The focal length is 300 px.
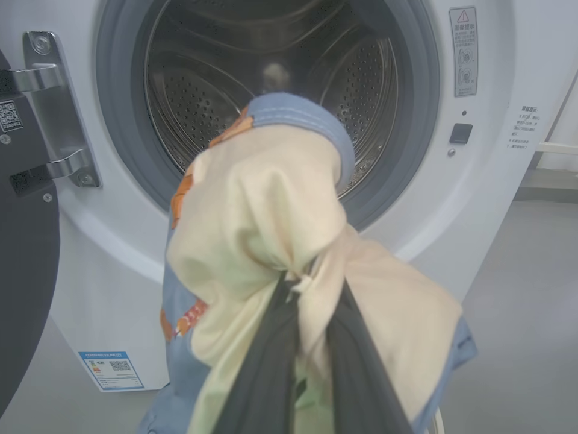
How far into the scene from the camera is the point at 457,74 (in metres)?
0.27

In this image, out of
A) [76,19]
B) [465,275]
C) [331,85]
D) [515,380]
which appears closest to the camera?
[76,19]

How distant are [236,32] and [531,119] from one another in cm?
30.8

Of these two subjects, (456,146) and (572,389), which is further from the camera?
(572,389)

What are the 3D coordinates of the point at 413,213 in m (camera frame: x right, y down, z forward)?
(0.156, -0.004, 0.362)

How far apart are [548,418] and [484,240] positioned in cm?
38.6

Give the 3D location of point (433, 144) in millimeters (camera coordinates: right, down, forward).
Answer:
(158, -79, 313)

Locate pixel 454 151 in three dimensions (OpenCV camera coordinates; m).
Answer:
(0.185, -0.073, 0.317)

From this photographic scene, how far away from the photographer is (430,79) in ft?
0.89

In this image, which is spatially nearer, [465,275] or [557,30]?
[557,30]

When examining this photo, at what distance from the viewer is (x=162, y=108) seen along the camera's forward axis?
28.9 centimetres

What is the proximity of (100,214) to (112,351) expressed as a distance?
0.745 ft

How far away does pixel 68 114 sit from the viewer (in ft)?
0.84

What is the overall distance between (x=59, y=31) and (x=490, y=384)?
77.2 cm

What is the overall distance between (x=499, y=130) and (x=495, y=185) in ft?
0.22

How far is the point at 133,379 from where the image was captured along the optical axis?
48.3cm

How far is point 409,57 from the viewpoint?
0.26 m

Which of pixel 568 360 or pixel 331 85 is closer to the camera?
pixel 331 85

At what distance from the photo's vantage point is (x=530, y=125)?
28.9 cm

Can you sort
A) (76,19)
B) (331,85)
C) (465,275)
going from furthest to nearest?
(465,275) → (331,85) → (76,19)

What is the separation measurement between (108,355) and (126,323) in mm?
79

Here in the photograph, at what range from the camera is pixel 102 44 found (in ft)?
0.78

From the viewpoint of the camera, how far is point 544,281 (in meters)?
0.75
